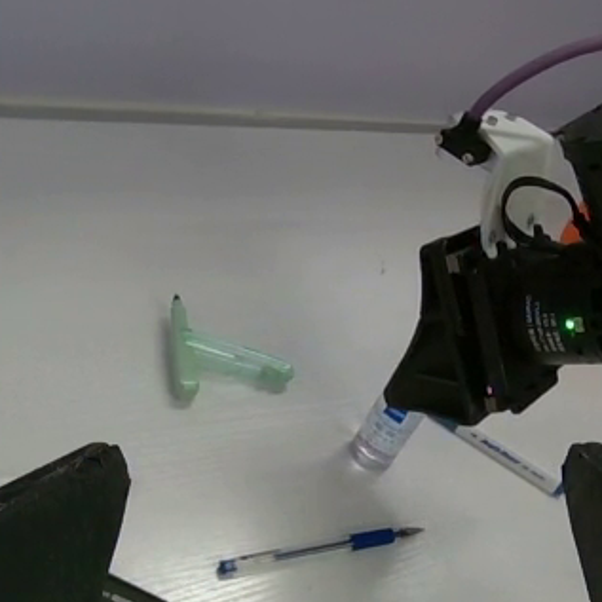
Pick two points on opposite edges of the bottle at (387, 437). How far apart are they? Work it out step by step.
True size ≈ 3.1 cm
Edges: (363, 423), (402, 446)
Apparent size = √((402 − 363)² + (446 − 423)²) = 45 px
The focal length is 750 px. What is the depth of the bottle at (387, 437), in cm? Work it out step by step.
Distance = focal length × true size ÷ apparent size = 750 × 3.1 ÷ 45 = 51.7 cm
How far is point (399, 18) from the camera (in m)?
0.725
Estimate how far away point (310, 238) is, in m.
0.633
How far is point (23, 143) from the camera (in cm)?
58.1
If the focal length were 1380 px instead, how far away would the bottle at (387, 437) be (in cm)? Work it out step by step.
Distance = focal length × true size ÷ apparent size = 1380 × 3.1 ÷ 45 = 95.1 cm
